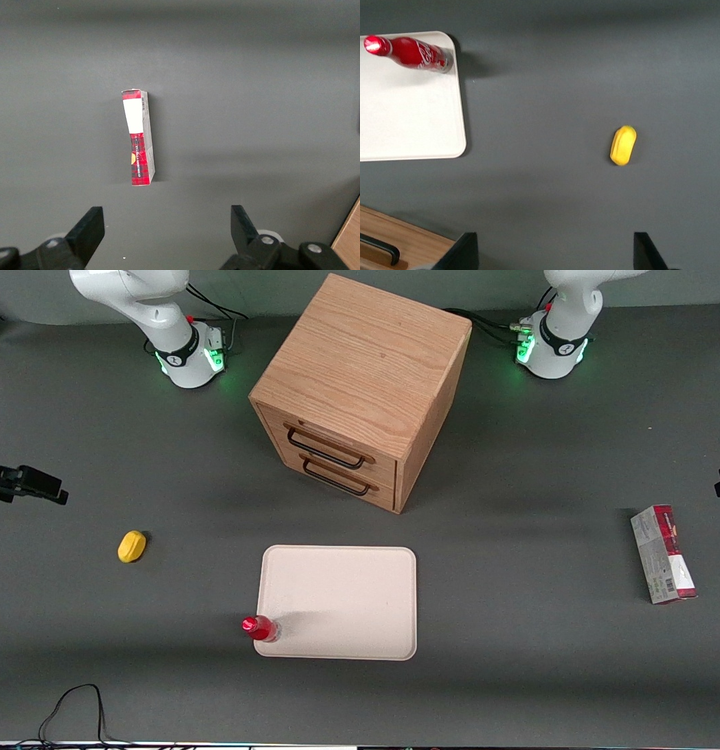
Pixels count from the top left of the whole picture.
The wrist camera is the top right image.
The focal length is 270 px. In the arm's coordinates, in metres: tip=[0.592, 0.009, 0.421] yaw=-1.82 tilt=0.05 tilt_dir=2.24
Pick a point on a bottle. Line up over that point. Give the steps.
Bottle: pixel (411, 53)
Where the gripper would land: (571, 137)
Error right in the image ~ -0.261 m
Error up in the image ~ 0.164 m
Image right, in the arm's axes = (cos(yaw), sin(yaw)) = (cos(-1.82), sin(-1.82)) = (-0.247, -0.969)
Image up, in the arm's axes = (-sin(yaw), cos(yaw)) = (0.969, -0.247)
Move = error right * image right + error up * image up = -0.261 * (-0.247, -0.969) + 0.164 * (0.969, -0.247) = (0.223, 0.212) m
New position = tip + move = (0.592, 0.009) + (0.223, 0.212) = (0.815, 0.221) m
Length of the move = sqrt(0.223**2 + 0.212**2) = 0.308 m
Already lined up (within 0.02 m)? 0.308 >= 0.02, so no
